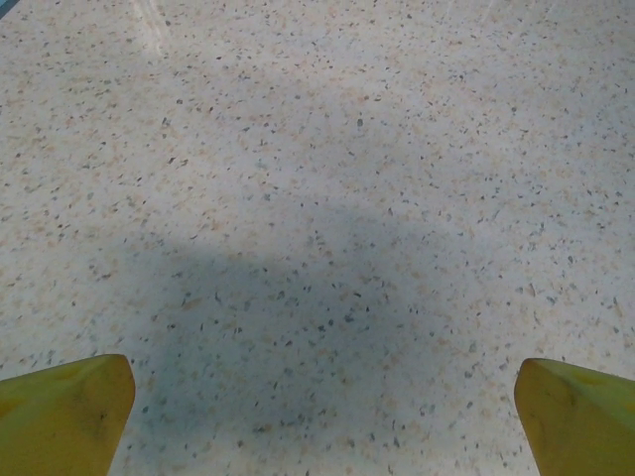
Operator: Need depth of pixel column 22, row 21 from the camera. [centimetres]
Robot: 23
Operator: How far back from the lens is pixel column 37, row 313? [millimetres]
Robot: 153
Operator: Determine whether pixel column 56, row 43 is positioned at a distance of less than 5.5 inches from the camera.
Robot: No.
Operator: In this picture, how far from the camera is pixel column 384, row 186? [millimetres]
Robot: 195
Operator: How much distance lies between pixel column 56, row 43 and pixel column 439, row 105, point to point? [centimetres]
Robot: 22
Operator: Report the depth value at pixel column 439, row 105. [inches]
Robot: 9
